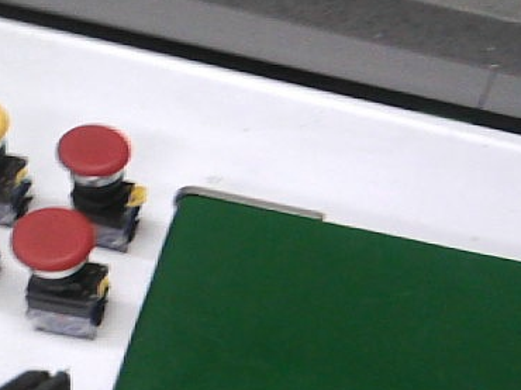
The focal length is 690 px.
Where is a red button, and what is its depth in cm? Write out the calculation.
Position in the image: (90, 149)
Edge pixels: (58, 150), (128, 150)
Size in the image = 128 − 58 = 70 px
Physical size ≈ 3.6 cm
Distance = focal length × physical size ÷ size in the image = 690 × 3.6 ÷ 70 = 35.5 cm
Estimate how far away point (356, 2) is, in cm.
47.5
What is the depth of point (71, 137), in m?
0.372
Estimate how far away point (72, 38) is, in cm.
53.4
